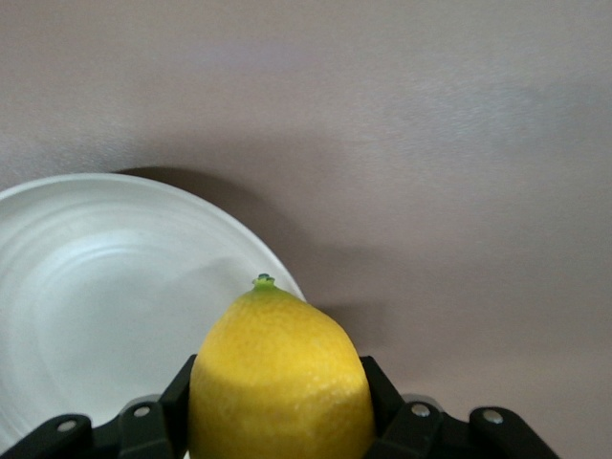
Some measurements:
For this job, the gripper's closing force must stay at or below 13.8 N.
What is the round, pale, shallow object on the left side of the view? It is a white plate.
Is the yellow lemon @ 277,382 less than 30 centimeters from the camera? Yes.
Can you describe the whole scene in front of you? My black gripper fingers are on either side of a yellow lemon with a greenish tip. A white plate sits to the left, partly out of view and partly behind the lemon. The surface beneath is a plain, pinkish-beige colour, with a shadow beside the plate.
Can you tell me whether point 278,294 or the spot @ 97,287 is closer to the camera? Point 278,294.
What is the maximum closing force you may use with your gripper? The maximum closing force is 13.8 N.
Is point 512,205 less than 10 centimeters away from where the picture was taken? No.
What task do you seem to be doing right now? I seem to be moving a lemon held in my gripper to or from a plate.
